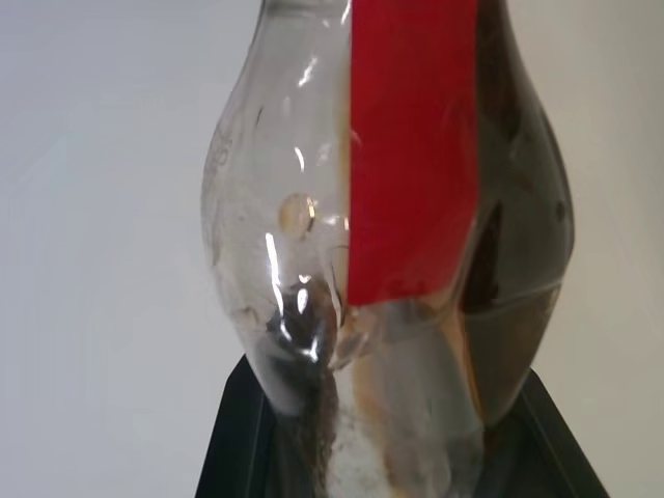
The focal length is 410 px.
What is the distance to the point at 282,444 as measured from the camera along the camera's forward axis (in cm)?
6.3

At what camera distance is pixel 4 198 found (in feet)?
0.909

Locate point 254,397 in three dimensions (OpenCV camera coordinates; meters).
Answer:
(-0.012, 0.024, 0.066)

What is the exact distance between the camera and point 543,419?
2.81 inches

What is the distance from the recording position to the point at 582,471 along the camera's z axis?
0.064m

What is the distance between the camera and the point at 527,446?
0.225 ft

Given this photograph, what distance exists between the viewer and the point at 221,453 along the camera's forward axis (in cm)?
6.4

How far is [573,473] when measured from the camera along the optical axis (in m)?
0.063

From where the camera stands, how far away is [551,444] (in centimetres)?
6.8

